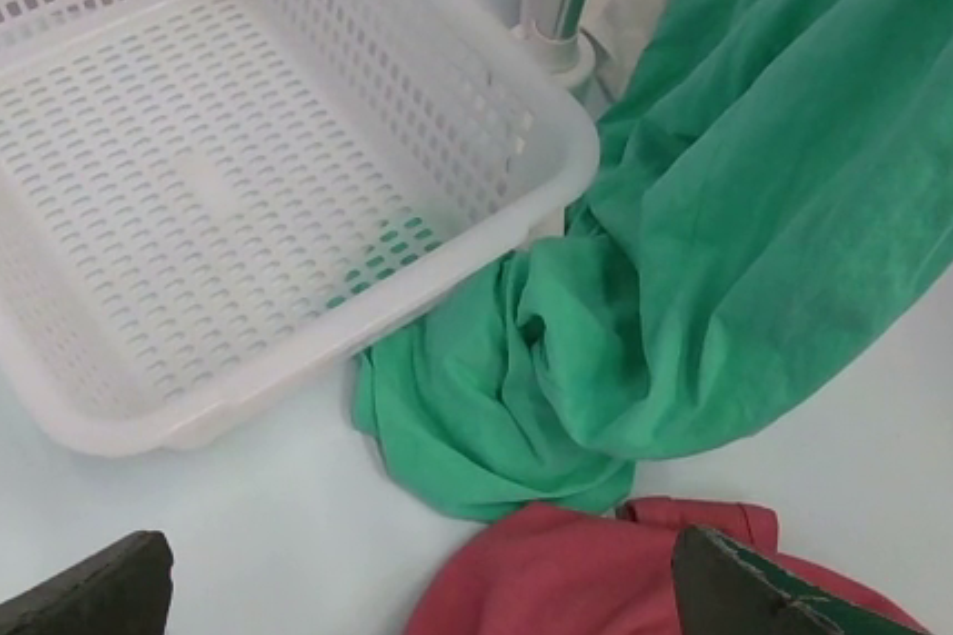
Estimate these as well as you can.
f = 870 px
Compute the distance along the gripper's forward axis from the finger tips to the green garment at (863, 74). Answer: 0.182 m
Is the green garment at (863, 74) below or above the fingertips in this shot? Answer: above
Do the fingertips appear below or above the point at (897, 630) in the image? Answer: above
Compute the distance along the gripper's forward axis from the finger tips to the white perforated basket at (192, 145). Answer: 0.367 m
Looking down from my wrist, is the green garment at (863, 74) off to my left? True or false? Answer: false
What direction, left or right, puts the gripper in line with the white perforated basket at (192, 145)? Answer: left
